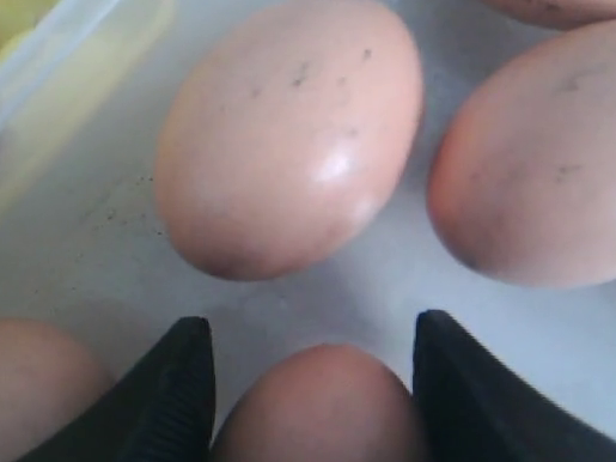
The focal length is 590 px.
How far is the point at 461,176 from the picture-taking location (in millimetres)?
99

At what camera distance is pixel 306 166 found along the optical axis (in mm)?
90

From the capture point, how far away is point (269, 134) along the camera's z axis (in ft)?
0.296

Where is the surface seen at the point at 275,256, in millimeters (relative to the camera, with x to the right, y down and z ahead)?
(-5, 4, 97)

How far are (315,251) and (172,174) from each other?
0.027 metres

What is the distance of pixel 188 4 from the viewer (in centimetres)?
14.0

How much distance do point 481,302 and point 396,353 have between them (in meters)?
0.023

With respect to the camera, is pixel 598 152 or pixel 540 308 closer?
pixel 598 152

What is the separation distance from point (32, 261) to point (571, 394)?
0.128 m

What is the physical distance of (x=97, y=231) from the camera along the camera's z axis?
0.141 m

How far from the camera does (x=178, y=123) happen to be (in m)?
0.098

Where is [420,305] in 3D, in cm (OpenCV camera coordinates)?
(2.6, 1.7, 13.9)

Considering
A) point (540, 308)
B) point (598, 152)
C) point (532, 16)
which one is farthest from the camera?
point (540, 308)

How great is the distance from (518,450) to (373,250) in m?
0.071

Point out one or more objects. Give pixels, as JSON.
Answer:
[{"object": "box wall", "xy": [43, 76]}]

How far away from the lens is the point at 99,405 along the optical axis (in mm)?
86

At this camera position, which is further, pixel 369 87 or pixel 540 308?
pixel 540 308

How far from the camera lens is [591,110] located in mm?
89
